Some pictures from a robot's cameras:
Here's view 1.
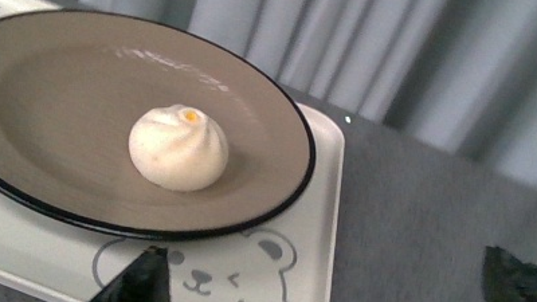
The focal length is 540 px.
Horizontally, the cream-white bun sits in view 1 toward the left.
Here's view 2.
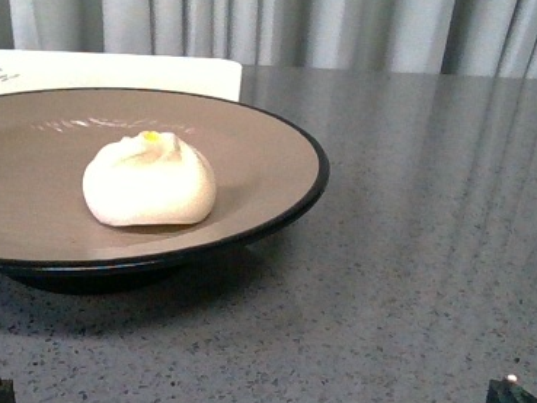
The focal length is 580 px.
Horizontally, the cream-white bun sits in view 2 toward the left.
